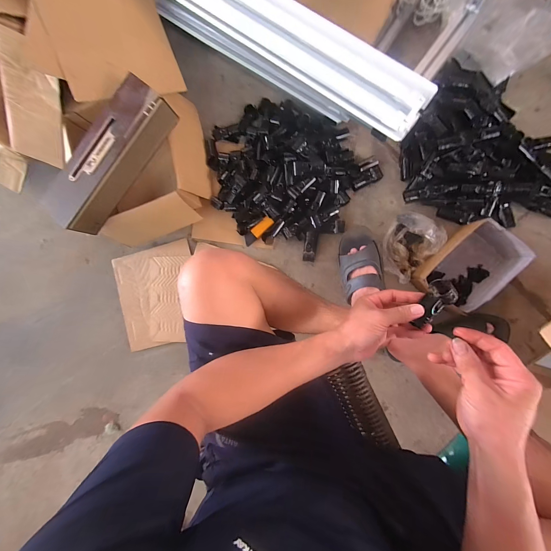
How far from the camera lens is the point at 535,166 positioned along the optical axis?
1.899ft

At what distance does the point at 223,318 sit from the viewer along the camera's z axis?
1.279 ft

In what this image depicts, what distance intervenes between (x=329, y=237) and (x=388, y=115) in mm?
297

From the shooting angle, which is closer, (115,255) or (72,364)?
(115,255)

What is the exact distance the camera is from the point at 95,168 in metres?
0.585

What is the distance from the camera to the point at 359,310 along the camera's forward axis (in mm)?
385

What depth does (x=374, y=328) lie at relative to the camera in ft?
1.203

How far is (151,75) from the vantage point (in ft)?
2.211

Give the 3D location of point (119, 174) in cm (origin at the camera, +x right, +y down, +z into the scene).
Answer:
(-38.6, -25.0, 62.1)

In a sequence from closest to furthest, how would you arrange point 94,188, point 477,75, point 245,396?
point 245,396 < point 94,188 < point 477,75

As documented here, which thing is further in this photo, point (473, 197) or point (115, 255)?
point (115, 255)

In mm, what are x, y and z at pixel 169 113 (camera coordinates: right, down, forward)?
(-260, -397, 616)

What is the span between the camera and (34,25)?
601 millimetres

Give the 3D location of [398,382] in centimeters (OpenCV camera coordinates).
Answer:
(33.4, 28.9, 67.9)

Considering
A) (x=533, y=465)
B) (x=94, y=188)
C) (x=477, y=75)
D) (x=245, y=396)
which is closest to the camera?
(x=245, y=396)

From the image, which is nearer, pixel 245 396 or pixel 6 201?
pixel 245 396

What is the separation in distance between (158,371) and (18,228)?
0.706 m

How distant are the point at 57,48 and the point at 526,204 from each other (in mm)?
1207

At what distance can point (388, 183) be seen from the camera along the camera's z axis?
2.282 ft

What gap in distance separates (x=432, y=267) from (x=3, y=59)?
1171mm

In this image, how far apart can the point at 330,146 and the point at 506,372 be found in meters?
0.624

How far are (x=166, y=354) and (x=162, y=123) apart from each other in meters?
0.652

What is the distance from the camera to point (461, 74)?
0.667m
